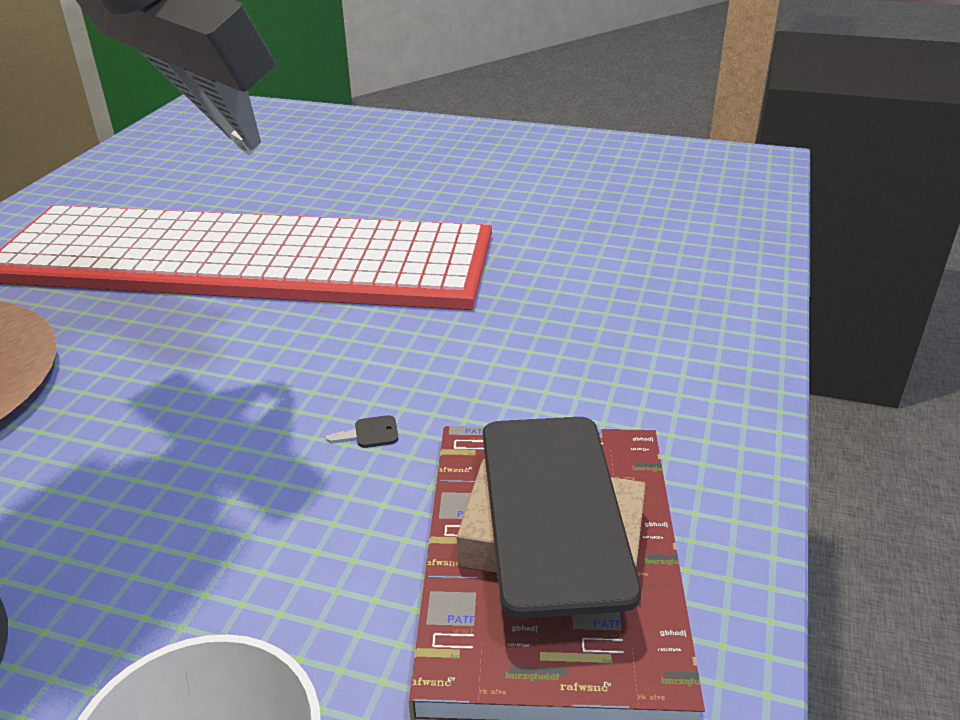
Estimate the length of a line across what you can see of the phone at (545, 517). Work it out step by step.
Real span ≈ 6.7 cm
Edges: (492, 523), (619, 510)
Apparent span = sqrt((619 - 492)^2 + (523 - 510)^2) = 128 px
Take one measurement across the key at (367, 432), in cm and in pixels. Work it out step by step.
Real span ≈ 4.7 cm
Edges: (326, 438), (396, 428)
Apparent span = sqrt((396 - 326)^2 + (438 - 428)^2) = 71 px
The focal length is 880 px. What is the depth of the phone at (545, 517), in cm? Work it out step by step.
Depth = focal length * real span / apparent span = 880 * 6.7 / 128 = 46.1 cm
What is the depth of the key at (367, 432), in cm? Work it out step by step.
Depth = focal length * real span / apparent span = 880 * 4.7 / 71 = 58.3 cm
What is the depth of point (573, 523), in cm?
45.9
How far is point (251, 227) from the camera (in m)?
0.812
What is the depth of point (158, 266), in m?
0.759
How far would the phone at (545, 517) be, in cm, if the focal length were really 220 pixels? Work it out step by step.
Depth = focal length * real span / apparent span = 220 * 6.7 / 128 = 11.5 cm
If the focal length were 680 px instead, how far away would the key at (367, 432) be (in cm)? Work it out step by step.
Depth = focal length * real span / apparent span = 680 * 4.7 / 71 = 45.0 cm
